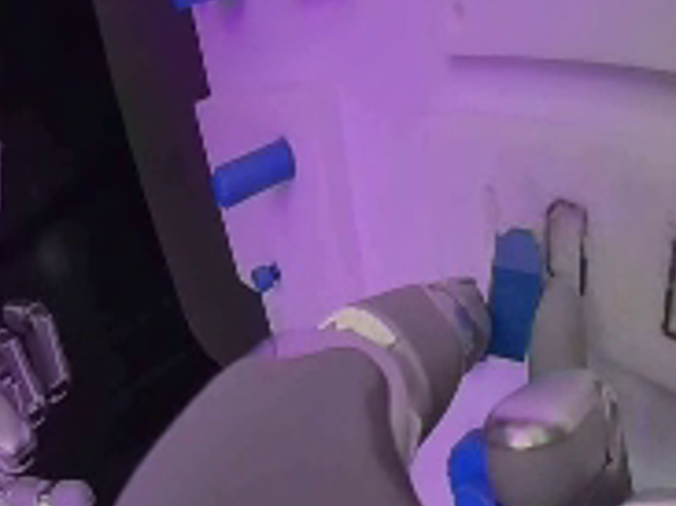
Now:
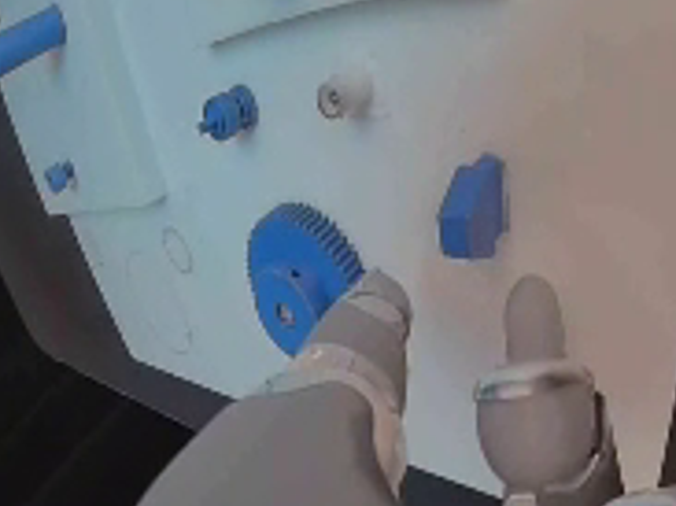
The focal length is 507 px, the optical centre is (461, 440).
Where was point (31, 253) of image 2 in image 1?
[204, 271]
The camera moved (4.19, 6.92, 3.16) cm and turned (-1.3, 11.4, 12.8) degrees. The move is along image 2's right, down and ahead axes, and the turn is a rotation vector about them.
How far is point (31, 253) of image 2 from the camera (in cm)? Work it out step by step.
In image 1: (204, 271)
Lens distortion: too large to triangulate
Estimated depth ≈ 37.5 cm
